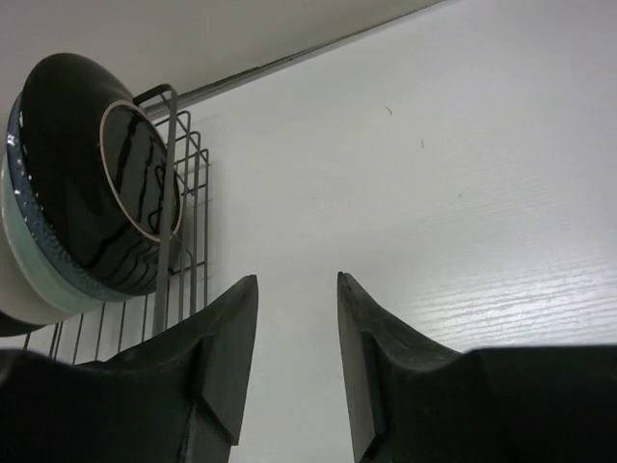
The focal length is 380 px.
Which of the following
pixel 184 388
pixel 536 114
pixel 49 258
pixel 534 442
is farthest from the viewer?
pixel 536 114

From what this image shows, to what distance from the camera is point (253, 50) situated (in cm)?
58.2

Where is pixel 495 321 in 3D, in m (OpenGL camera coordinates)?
(0.141, -0.067, -0.290)

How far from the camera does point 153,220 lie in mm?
353

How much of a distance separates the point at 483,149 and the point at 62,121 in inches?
14.28

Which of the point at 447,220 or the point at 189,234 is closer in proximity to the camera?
the point at 447,220

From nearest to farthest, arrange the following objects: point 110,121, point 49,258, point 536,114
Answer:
point 49,258, point 110,121, point 536,114

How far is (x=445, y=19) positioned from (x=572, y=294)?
0.37m

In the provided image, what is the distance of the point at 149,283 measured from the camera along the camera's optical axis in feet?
1.17

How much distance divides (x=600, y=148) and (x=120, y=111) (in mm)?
421

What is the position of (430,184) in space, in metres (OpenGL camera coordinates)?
(0.117, 0.048, -0.370)

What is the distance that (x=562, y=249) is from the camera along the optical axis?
0.973ft

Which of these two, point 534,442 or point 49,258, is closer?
point 534,442

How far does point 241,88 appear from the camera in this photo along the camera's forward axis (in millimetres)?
577

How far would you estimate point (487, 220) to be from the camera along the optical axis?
13.03 inches

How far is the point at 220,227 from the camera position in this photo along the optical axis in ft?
1.48

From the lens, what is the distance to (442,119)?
0.40 metres

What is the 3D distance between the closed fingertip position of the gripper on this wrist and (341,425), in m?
0.20

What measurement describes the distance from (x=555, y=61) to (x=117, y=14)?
1.815ft

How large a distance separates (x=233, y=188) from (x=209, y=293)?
139 millimetres

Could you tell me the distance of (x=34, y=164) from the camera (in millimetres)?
263

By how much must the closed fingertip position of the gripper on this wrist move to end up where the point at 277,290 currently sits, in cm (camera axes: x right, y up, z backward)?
(-2.8, -3.7, -22.9)

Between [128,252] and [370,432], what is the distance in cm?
30.5

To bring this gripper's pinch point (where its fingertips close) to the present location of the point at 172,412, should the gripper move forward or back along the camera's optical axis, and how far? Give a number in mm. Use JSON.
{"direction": "back", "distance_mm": 90}

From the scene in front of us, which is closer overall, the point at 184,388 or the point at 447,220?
the point at 184,388

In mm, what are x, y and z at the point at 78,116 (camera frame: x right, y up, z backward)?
(-181, 92, -295)

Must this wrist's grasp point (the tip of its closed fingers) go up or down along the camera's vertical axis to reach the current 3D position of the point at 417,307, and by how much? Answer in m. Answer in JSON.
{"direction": "down", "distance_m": 0.042}
